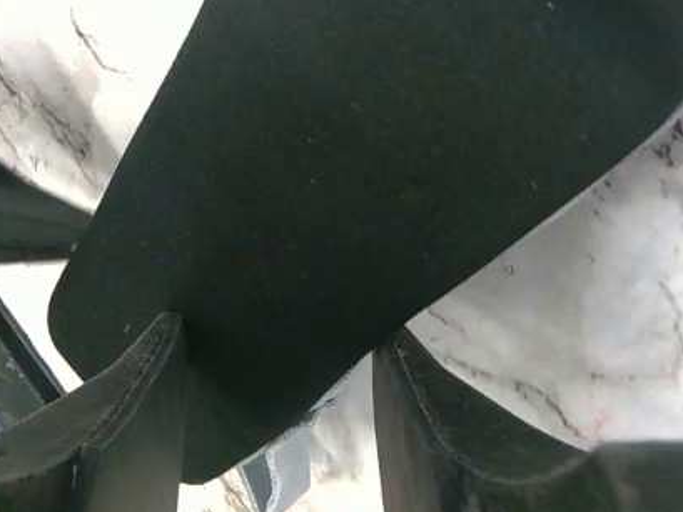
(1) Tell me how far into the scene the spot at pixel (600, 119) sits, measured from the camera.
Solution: 9.9 cm from the camera.
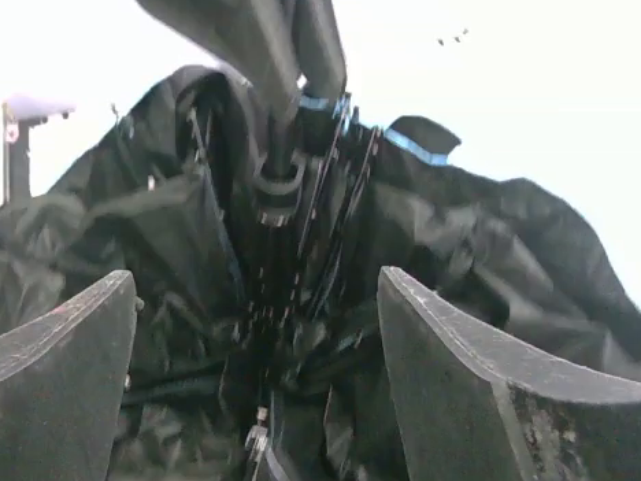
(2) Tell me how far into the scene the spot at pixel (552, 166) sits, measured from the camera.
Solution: 72.9 cm from the camera.
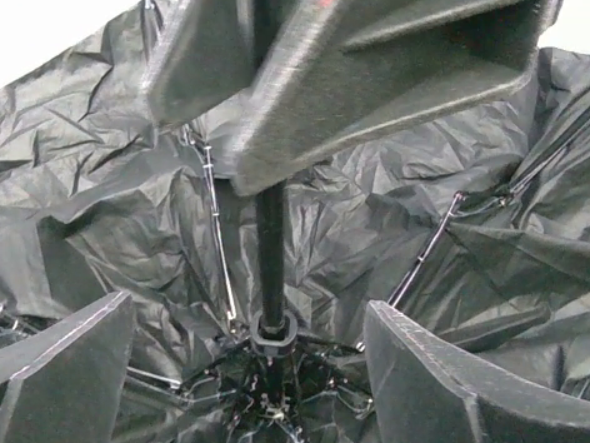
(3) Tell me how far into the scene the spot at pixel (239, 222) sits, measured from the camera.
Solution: 41.6 cm from the camera.
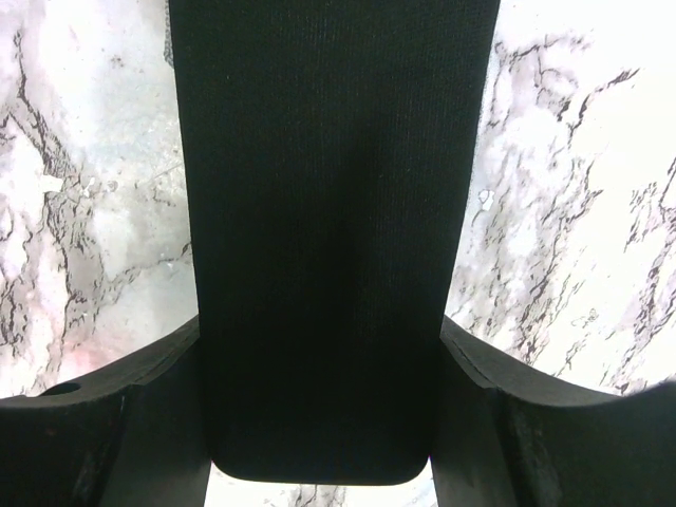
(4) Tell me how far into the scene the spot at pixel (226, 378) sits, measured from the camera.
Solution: 10.6 cm from the camera.
